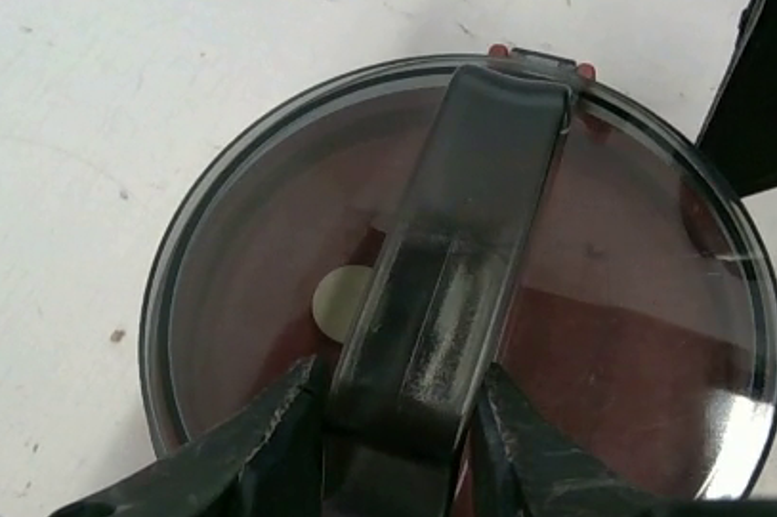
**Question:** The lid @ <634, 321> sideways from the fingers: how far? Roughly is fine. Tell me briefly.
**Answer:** Roughly 5 centimeters right.

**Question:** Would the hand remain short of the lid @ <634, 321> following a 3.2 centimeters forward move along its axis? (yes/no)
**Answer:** No.

